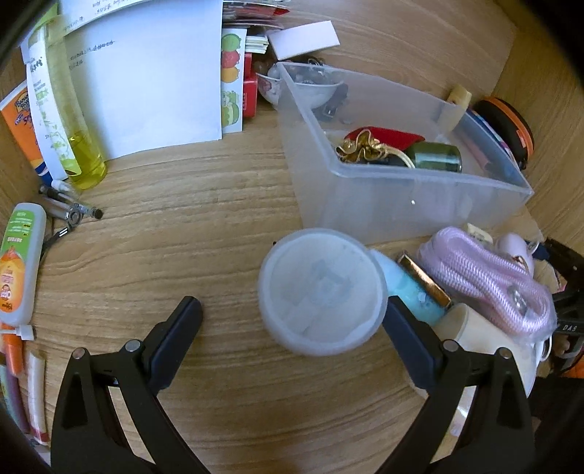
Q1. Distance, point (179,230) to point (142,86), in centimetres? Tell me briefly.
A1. Best guess: 13.4 centimeters.

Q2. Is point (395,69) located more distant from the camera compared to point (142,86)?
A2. yes

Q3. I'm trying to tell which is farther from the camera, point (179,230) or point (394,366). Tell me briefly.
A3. That would be point (179,230).

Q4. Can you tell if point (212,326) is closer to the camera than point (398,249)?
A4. yes

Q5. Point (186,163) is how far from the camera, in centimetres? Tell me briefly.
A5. I'd say 17.5 centimeters.

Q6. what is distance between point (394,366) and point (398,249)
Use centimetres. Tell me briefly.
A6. Around 8.6 centimeters.

